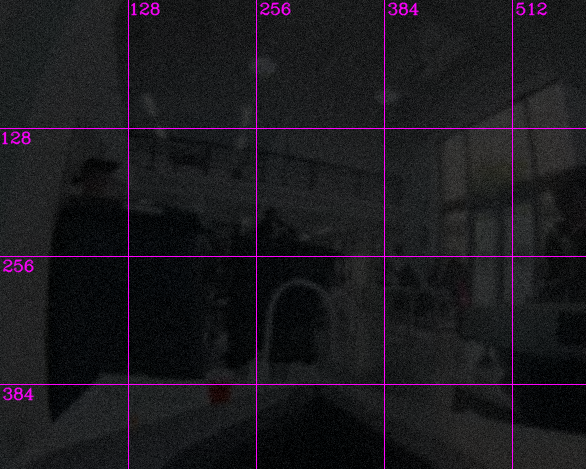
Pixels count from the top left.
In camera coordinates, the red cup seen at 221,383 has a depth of 0.70m.
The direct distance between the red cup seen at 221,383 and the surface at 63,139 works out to 0.82m.
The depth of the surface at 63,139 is 0.73m.
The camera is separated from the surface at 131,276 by 0.91m.
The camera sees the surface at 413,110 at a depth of 6.60m.
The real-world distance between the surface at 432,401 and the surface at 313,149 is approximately 5.76m.
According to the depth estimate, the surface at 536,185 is 4.16m from the camera.
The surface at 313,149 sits 6.70m from the camera.
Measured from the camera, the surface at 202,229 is 1.07m away.
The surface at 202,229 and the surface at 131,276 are 0.30m apart.
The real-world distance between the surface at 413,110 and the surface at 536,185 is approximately 3.52m.
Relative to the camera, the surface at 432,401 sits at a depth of 2.08m.
